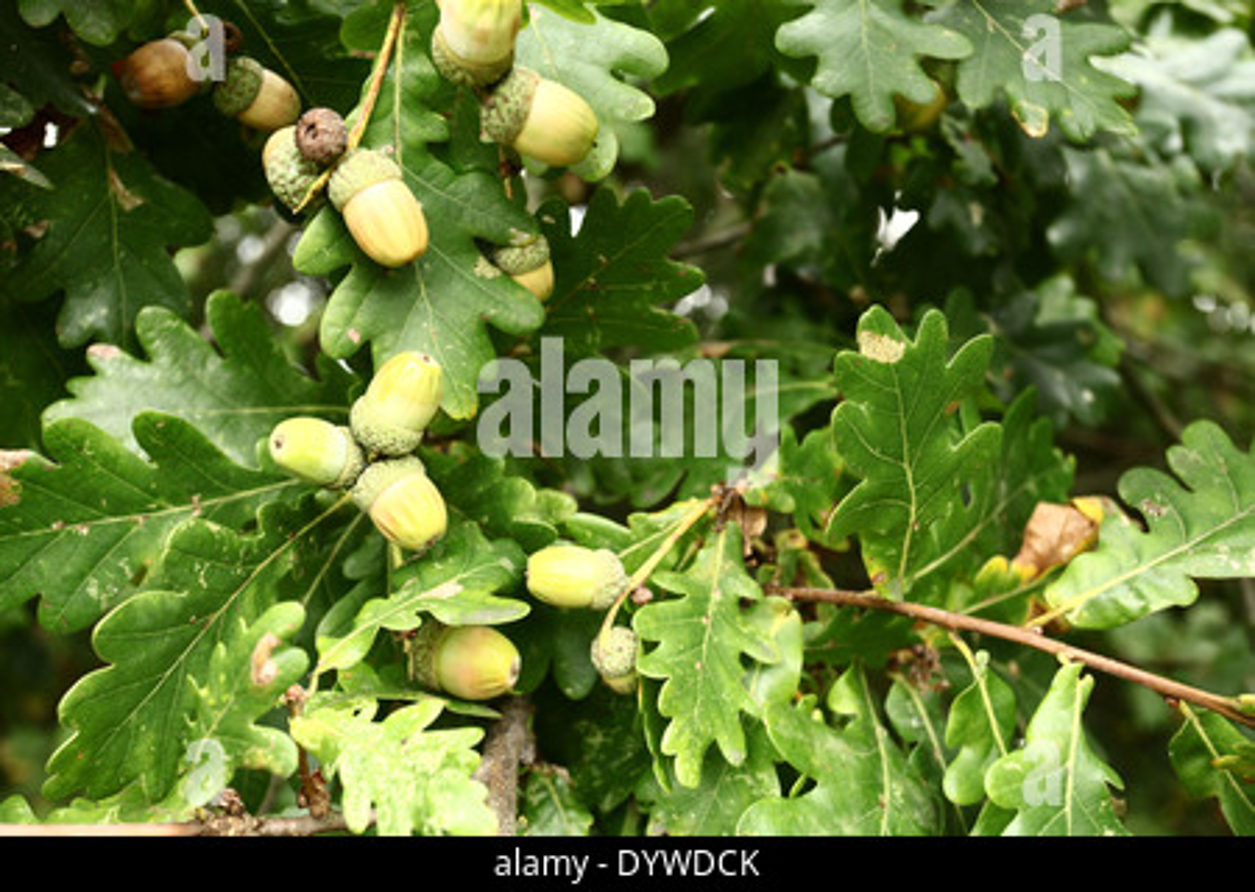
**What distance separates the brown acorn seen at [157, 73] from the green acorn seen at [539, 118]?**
They're about 11 cm apart.

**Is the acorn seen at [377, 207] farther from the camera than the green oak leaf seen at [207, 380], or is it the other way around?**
The green oak leaf, I'd say.

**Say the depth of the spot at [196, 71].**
45 cm.

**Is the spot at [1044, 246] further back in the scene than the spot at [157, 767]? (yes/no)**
yes

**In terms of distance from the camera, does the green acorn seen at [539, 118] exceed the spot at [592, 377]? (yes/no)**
no

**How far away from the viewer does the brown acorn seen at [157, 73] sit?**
45 cm from the camera.

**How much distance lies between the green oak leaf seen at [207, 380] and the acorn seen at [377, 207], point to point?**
The distance is about 9 cm.

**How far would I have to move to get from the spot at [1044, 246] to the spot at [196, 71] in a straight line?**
About 31 cm apart.

